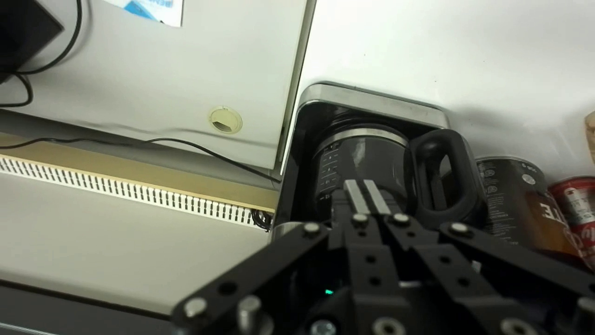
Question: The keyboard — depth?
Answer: Keyboard not visible.

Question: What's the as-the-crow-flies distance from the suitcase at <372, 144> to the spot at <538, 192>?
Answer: Not in view.

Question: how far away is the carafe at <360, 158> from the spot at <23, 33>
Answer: 71.4cm.

